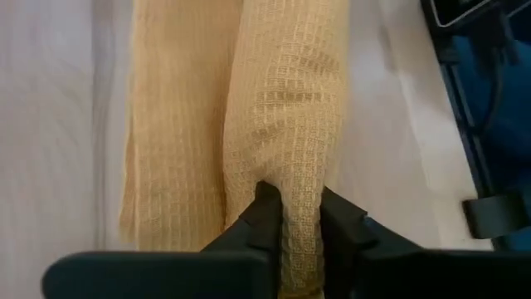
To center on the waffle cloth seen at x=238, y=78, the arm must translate left.
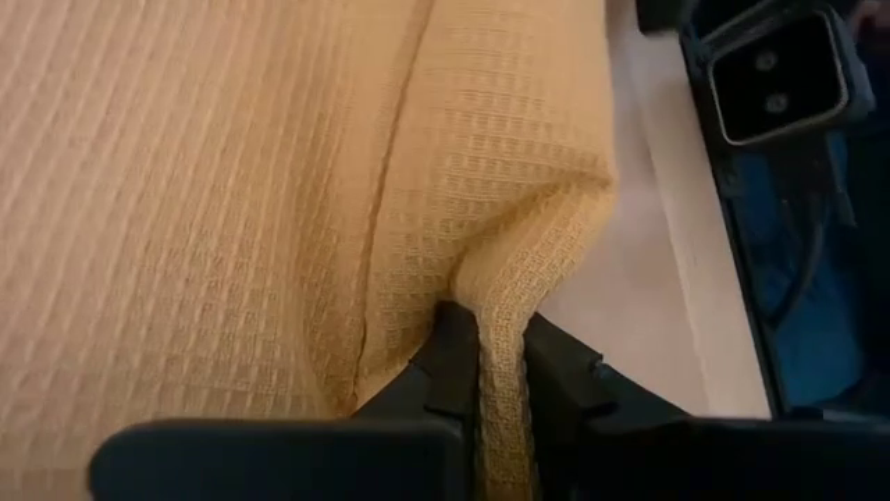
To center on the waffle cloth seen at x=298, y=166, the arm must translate left.
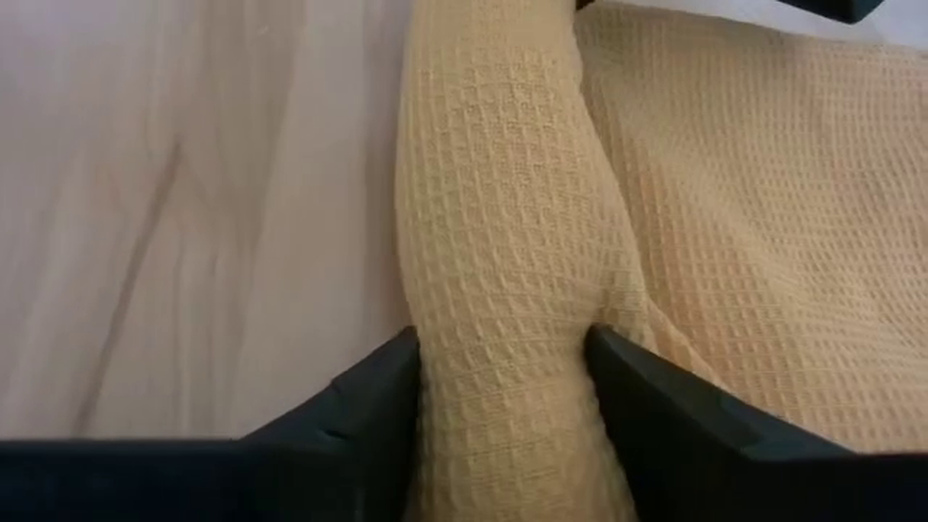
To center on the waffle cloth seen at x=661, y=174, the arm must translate right.
